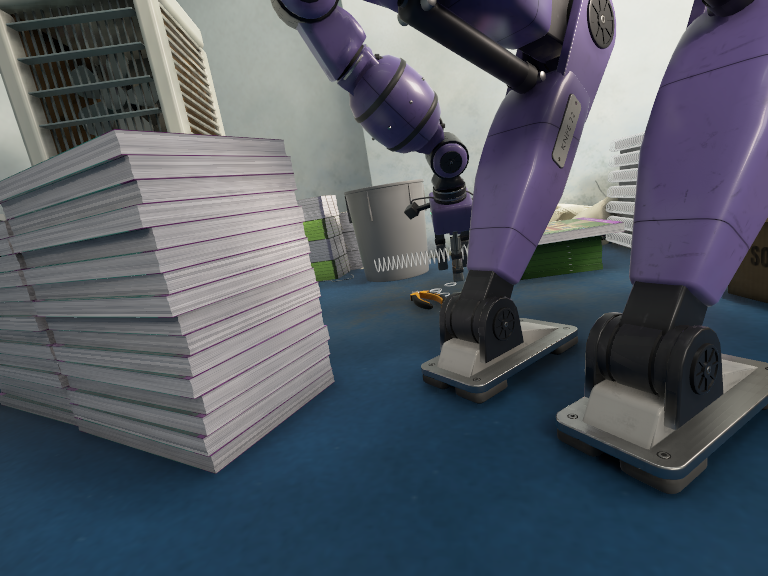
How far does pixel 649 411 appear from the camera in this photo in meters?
0.298

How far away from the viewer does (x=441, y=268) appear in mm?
912

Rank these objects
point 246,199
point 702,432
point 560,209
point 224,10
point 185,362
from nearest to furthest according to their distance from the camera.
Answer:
point 702,432 < point 185,362 < point 246,199 < point 560,209 < point 224,10

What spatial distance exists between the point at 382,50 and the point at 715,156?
1.233 meters

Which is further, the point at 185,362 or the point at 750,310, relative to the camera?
the point at 750,310

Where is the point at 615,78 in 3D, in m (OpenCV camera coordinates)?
(0.689, -0.623, 1.197)

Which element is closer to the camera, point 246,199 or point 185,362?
point 185,362

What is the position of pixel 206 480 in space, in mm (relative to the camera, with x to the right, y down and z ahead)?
(-168, 183, 382)

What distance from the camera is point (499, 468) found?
1.090 feet

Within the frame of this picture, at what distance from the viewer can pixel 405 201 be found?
1.107 meters

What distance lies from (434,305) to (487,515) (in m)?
0.568

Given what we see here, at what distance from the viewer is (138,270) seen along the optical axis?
0.365m

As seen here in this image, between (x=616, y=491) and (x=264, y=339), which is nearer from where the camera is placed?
(x=616, y=491)

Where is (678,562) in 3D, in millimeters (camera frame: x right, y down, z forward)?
(170, 158, 232)

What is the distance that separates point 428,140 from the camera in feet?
2.238

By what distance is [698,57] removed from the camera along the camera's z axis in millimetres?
340

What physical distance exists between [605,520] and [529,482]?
56 millimetres

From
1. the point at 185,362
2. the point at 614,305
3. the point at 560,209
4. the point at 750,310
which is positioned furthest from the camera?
the point at 560,209

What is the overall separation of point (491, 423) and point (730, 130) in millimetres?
309

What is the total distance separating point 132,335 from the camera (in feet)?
1.367

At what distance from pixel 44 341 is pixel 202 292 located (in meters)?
0.312

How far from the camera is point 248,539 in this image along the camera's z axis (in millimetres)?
302

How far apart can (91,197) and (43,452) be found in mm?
338
